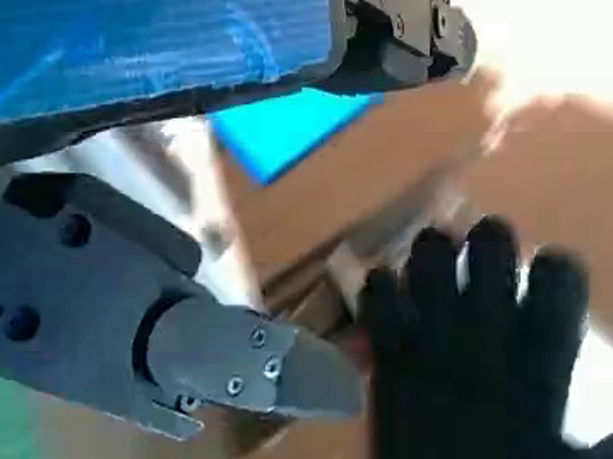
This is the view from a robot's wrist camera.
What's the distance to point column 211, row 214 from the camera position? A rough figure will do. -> 145cm
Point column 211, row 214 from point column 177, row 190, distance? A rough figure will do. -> 18cm
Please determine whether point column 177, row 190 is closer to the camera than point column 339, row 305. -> Yes
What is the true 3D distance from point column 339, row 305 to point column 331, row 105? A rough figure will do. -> 207cm
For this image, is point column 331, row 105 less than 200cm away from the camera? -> Yes
